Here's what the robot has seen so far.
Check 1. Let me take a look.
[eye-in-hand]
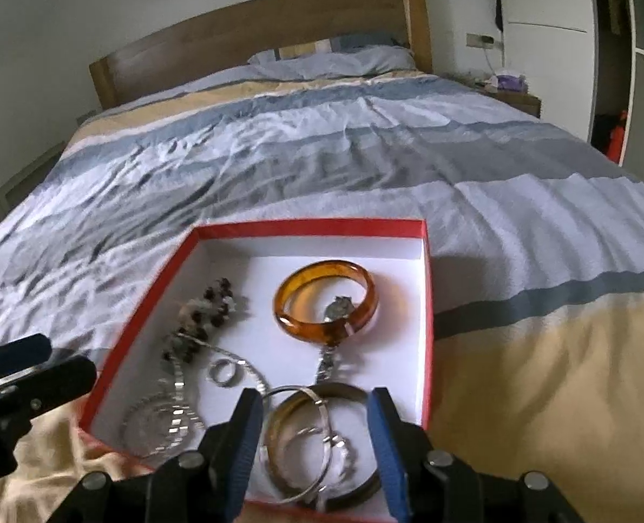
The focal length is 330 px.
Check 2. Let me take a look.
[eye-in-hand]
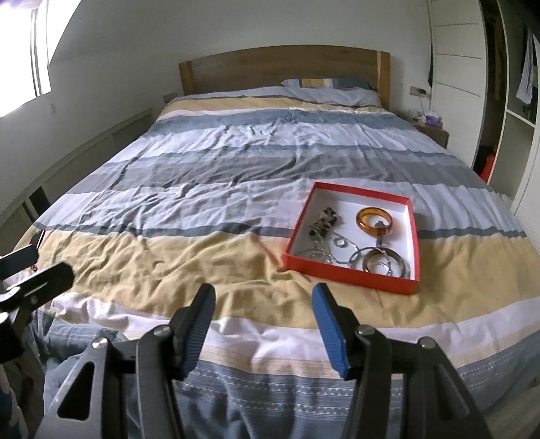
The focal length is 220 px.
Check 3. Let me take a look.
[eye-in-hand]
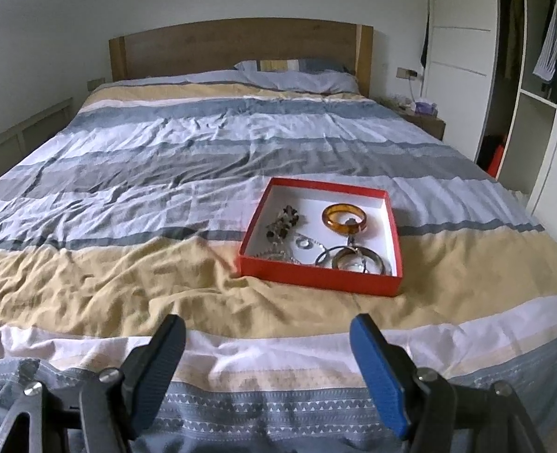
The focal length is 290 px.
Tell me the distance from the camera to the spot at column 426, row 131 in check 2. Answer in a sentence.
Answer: The distance between the camera and the spot at column 426, row 131 in check 2 comes out to 1397 mm.
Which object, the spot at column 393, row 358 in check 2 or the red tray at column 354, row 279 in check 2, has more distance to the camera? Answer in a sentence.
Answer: Checking the spot at column 393, row 358 in check 2 against the red tray at column 354, row 279 in check 2, the farther from the camera turns out to be the red tray at column 354, row 279 in check 2.
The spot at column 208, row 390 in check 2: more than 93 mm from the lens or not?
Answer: yes
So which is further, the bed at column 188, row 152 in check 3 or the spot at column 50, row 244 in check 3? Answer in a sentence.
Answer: Between the bed at column 188, row 152 in check 3 and the spot at column 50, row 244 in check 3, the object deeper in the scene is the bed at column 188, row 152 in check 3.
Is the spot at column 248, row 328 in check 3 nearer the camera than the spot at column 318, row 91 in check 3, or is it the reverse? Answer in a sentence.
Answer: Weighing the spot at column 248, row 328 in check 3 against the spot at column 318, row 91 in check 3 for camera distance, the nearer is the spot at column 248, row 328 in check 3.
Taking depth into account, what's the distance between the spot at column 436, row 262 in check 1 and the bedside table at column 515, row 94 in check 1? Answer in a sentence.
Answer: As the crow flies, the spot at column 436, row 262 in check 1 to the bedside table at column 515, row 94 in check 1 is 1641 mm.
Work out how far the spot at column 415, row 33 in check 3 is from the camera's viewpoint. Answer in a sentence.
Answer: The spot at column 415, row 33 in check 3 lies at roughly 1633 mm from the camera.
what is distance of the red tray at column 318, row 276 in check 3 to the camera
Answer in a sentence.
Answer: The depth of the red tray at column 318, row 276 in check 3 is 337 mm.
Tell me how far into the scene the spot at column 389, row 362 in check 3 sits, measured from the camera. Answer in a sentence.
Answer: The photo places the spot at column 389, row 362 in check 3 at a depth of 79 mm.
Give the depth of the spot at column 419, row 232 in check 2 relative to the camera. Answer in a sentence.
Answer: The camera is separated from the spot at column 419, row 232 in check 2 by 360 mm.
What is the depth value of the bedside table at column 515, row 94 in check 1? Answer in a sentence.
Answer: Seen from the camera, the bedside table at column 515, row 94 in check 1 lies at a depth of 1329 mm.
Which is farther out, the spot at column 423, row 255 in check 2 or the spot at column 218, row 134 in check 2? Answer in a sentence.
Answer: Of the pair the spot at column 423, row 255 in check 2 and the spot at column 218, row 134 in check 2, the one farther out is the spot at column 218, row 134 in check 2.
